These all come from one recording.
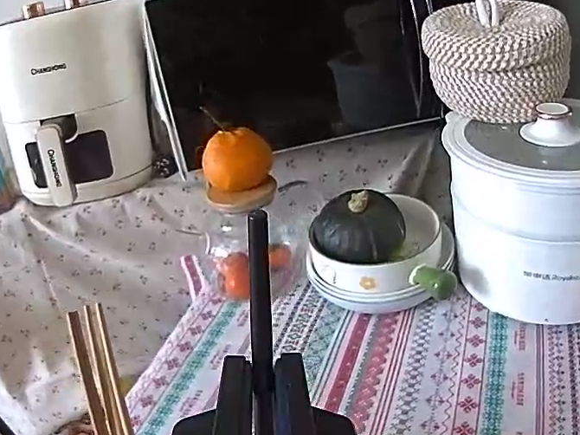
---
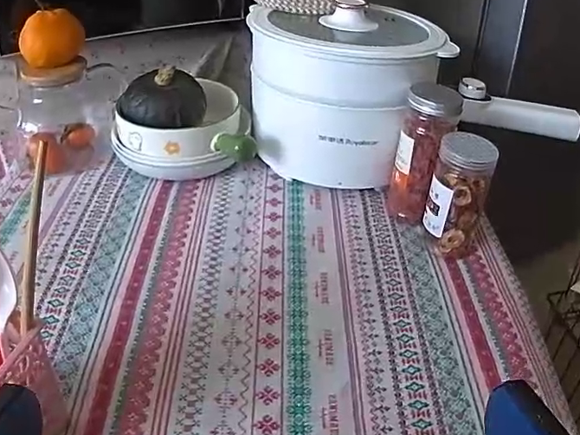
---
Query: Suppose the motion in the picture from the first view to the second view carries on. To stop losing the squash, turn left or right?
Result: Left
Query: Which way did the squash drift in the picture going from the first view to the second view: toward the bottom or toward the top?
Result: Toward the top
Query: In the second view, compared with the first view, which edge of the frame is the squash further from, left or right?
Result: Right
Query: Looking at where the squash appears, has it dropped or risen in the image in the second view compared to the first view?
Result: Risen
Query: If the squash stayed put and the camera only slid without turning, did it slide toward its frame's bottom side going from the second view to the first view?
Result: No
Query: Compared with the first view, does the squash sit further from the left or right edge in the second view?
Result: Right
